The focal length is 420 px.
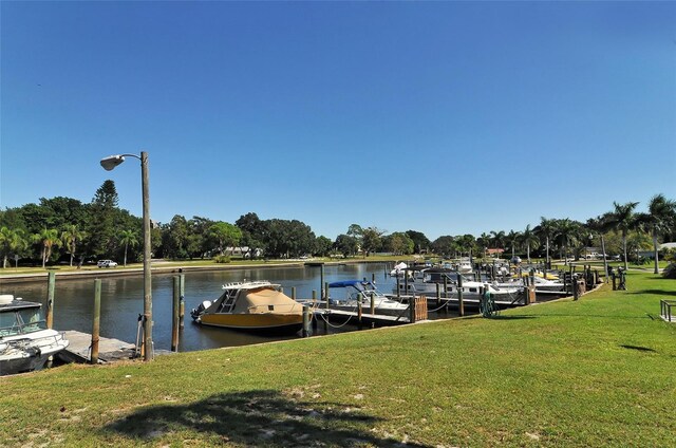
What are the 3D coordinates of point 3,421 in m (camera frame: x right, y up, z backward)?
(-5.15, -3.04, -6.44)

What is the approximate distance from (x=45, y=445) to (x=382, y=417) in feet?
14.9

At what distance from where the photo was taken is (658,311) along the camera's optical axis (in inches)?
647

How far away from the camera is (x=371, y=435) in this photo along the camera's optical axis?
542 cm

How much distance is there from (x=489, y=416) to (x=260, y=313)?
1863 centimetres

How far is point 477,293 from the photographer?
31016 mm

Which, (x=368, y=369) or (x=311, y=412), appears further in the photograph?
(x=368, y=369)

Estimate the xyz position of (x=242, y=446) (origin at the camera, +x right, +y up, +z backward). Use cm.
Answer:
(-120, -280, -527)

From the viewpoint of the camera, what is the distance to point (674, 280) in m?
32.5

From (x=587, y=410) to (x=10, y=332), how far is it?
56.1 ft

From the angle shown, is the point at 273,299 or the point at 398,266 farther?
the point at 398,266

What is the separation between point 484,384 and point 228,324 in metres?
19.2

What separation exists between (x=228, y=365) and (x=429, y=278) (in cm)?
2894

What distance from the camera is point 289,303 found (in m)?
24.2

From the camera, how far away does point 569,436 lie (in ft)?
17.1

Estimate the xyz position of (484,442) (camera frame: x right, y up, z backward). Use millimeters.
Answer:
(1805, -2692, -5156)

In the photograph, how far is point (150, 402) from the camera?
722 cm

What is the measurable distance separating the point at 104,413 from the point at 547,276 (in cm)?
4566

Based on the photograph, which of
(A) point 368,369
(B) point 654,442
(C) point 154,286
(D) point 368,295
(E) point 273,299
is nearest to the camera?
(B) point 654,442

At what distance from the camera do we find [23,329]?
14.7m

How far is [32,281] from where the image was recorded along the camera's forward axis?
2206 inches

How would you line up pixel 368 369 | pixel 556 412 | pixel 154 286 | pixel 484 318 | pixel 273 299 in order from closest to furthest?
pixel 556 412 < pixel 368 369 < pixel 484 318 < pixel 273 299 < pixel 154 286

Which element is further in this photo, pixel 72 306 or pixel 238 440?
pixel 72 306
